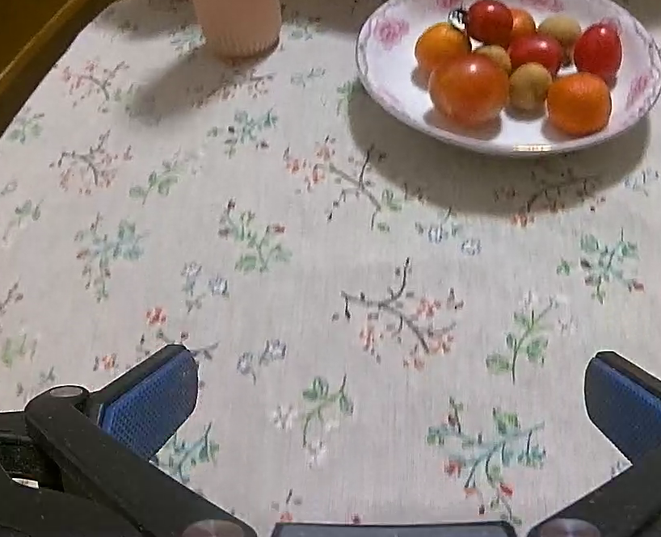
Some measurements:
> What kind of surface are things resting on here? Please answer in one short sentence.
They are resting on a pale cloth printed with small sprigs of flowers and leaves.
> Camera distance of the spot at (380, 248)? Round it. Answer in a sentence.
I'd estimate 12 in.
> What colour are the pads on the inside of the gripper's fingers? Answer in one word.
Blue
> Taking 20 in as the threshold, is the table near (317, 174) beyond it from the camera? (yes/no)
No
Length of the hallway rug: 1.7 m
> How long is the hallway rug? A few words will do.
1.7 m long
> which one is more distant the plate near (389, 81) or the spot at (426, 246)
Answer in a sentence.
The plate near (389, 81) is the more distant one.
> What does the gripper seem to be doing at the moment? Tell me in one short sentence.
The gripper is open over the cloth and not holding anything, perhaps about to pick something up.
